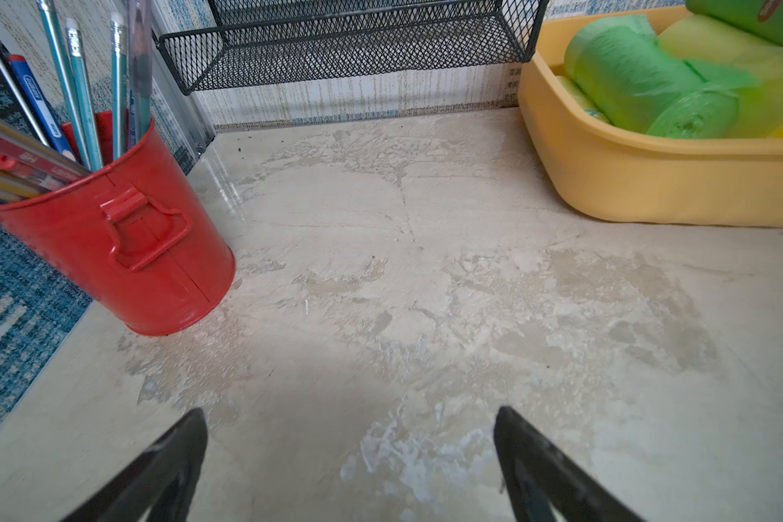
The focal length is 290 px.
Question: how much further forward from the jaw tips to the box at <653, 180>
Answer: Approximately 11.1 centimetres

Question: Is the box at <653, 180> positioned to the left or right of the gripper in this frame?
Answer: Right

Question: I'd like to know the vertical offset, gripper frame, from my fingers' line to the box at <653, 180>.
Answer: 4.6 centimetres up

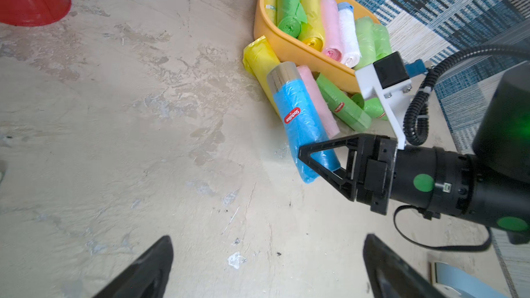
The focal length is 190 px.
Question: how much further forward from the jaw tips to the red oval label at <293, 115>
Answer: Approximately 17.6 centimetres

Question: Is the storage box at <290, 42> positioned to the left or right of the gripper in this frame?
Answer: Right

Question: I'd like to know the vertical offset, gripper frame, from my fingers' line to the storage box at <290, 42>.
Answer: 6.6 centimetres up

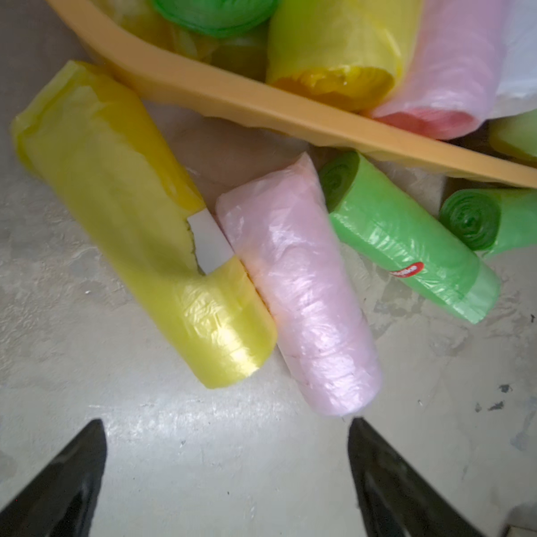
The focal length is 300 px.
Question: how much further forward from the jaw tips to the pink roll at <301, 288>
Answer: Approximately 6.0 centimetres

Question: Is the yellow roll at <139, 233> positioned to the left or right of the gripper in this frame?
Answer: Left

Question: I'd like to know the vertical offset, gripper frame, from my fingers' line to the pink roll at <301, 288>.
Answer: 1.2 centimetres up

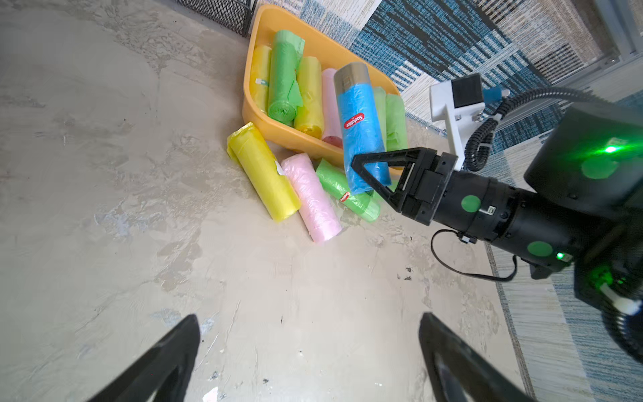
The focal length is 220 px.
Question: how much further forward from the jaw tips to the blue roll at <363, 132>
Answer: Approximately 22.5 centimetres

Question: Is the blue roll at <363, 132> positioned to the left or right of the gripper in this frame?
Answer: Right

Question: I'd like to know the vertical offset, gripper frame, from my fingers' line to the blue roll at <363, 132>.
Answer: 2.6 centimetres up

